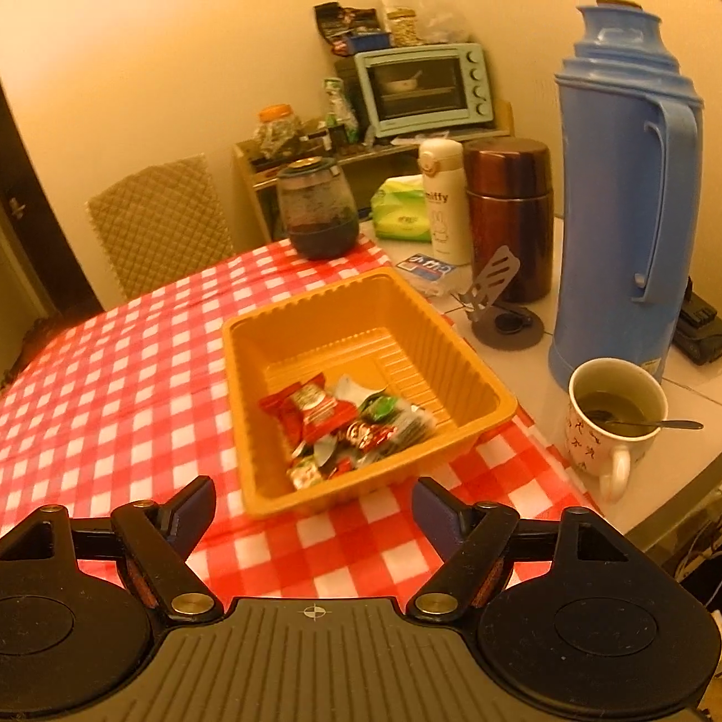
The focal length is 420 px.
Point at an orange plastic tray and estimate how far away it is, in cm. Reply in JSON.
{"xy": [365, 327], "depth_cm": 50.0}
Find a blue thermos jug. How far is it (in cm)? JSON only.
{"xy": [631, 214], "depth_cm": 21.1}
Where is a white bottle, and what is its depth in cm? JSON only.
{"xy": [440, 154], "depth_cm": 47.1}
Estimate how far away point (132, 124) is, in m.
1.171
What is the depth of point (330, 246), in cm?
66.0
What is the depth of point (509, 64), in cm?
89.7
